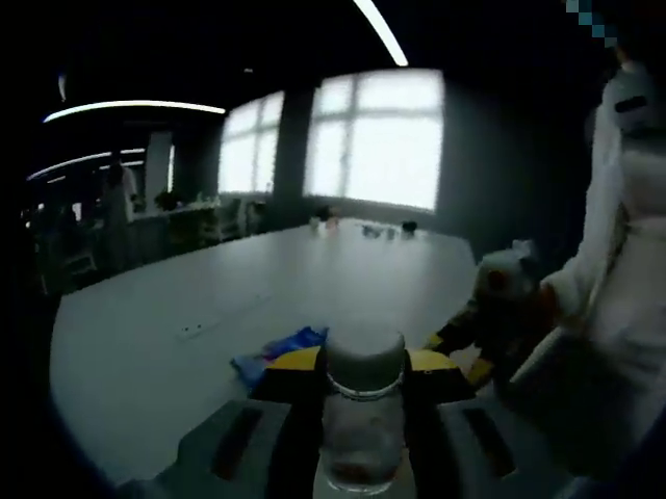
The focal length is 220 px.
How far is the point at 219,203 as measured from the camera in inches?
102.60

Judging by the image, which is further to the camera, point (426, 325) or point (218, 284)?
point (218, 284)

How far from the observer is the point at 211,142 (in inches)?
137.81

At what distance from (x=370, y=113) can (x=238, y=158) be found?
252.5 cm

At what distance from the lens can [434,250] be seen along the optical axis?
1231mm

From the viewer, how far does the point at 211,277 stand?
0.625m

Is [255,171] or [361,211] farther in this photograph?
[255,171]

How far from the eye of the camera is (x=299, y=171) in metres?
2.841

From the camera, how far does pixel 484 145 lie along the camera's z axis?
5.835ft

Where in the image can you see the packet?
[282,351]

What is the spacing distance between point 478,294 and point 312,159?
9.632 ft

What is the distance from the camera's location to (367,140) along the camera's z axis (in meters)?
2.378

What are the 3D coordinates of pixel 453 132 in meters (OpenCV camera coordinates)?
(1.035, -1.302, 1.896)

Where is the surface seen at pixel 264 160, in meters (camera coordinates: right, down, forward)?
(-1.432, -1.525, 3.083)

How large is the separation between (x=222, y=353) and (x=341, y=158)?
103.99 inches

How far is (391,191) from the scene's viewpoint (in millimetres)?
2434

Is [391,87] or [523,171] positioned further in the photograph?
[391,87]

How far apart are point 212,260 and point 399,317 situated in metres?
0.738
